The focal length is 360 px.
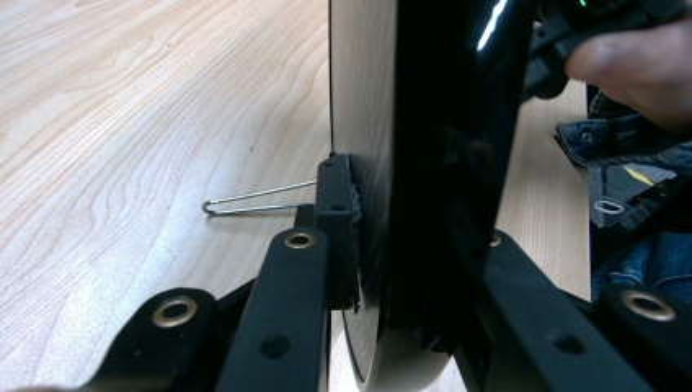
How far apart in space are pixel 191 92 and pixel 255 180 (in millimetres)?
85

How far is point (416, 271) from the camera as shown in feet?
0.197

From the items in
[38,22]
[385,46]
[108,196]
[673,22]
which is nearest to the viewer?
[385,46]

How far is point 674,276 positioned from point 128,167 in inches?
14.59

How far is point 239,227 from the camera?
197 mm

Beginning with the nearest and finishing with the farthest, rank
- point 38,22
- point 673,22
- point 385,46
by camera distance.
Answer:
1. point 385,46
2. point 673,22
3. point 38,22

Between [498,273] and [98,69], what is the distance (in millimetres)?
278

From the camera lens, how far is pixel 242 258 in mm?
188

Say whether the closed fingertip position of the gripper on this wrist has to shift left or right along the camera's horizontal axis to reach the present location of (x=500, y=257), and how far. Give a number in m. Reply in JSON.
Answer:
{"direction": "right", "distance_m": 0.027}

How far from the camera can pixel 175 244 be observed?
0.605ft

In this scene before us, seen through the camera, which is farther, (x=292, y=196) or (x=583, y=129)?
(x=583, y=129)

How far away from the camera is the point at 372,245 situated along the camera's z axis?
7.2cm

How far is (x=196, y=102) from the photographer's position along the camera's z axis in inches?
9.44

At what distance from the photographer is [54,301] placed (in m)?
0.159

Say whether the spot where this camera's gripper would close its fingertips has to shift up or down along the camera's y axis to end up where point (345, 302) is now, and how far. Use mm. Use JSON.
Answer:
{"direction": "down", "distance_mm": 32}

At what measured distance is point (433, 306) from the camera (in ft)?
0.210

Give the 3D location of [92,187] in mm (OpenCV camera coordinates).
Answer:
(-138, -5, 191)

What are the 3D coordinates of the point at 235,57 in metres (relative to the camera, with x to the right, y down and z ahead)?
(-0.085, -0.106, 0.271)

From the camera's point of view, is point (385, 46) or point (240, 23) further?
point (240, 23)

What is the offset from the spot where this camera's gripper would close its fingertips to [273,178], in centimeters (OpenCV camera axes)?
(-5.0, -0.6, 11.2)

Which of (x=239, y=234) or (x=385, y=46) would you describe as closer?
(x=385, y=46)

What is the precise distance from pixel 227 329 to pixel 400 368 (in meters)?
0.036

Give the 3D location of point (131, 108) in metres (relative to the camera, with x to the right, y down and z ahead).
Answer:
(-0.137, -0.056, 0.225)

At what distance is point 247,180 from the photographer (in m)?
0.214

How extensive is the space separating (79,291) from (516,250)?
18.5 cm

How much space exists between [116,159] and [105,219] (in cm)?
4.0

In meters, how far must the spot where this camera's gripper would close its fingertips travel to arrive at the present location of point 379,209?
0.044
